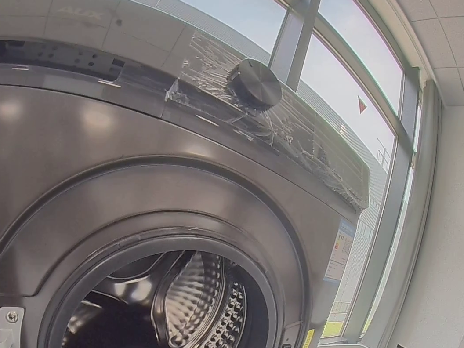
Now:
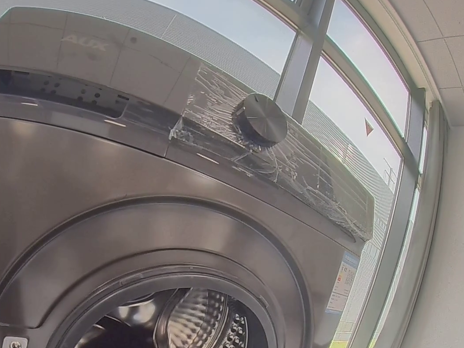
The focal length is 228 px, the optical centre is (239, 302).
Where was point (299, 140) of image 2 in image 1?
[293, 106]
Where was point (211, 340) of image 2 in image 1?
[209, 317]
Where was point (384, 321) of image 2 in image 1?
[379, 300]
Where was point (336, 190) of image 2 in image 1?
[331, 157]
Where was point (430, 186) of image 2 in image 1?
[424, 165]
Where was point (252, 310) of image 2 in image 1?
[251, 275]
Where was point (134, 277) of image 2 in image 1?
[132, 238]
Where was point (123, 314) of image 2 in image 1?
[119, 292]
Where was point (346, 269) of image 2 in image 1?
[343, 237]
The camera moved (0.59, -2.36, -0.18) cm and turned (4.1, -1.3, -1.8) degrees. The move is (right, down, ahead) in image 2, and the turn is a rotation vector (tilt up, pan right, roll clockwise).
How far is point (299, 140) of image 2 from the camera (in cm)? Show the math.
Same point in image 1: (293, 106)
Lens distortion: too large to triangulate
Estimated depth: about 24.5 cm
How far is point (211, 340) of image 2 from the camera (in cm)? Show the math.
Same point in image 1: (209, 317)
Lens distortion: small
Without the rotation = (209, 317) rotated by (-4.1, 1.3, 1.8) degrees = (213, 333)
Parallax in y = 333 - 340 = -7 px, too small to triangulate
Estimated depth: about 66.0 cm
